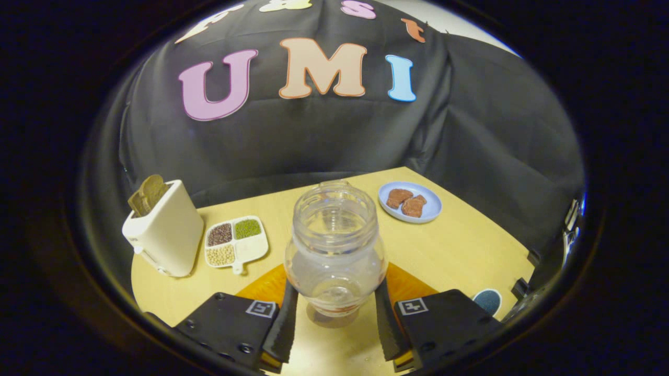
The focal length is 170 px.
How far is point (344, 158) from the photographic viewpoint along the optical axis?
0.66 metres

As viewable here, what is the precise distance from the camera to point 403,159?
0.80 meters

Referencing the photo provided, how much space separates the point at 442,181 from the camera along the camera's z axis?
3.078ft

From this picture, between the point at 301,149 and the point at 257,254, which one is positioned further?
the point at 301,149

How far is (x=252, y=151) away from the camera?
1.605 feet

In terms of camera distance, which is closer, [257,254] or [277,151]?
[257,254]

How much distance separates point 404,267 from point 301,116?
553 millimetres

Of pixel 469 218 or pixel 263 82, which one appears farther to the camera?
pixel 469 218

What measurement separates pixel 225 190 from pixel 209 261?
358 millimetres

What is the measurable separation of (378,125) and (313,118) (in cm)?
27.0

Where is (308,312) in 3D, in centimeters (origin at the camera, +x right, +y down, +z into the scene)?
(-4.7, 20.9, 20.1)

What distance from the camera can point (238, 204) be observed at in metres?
0.42

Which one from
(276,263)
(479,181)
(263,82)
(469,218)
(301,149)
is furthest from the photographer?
(479,181)

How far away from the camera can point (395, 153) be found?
2.437 feet

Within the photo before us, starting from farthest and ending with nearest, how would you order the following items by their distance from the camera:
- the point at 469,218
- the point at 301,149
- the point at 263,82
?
1. the point at 301,149
2. the point at 469,218
3. the point at 263,82

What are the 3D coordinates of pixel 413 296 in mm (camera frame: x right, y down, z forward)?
(44, 70, 77)

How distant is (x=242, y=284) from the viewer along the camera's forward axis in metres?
0.23

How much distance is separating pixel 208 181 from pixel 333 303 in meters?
0.60

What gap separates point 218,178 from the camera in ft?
1.58

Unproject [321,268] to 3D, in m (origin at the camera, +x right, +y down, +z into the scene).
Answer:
(-0.010, 0.047, 0.087)

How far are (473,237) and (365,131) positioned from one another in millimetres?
566

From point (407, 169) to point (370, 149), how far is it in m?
0.19

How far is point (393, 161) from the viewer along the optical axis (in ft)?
2.50
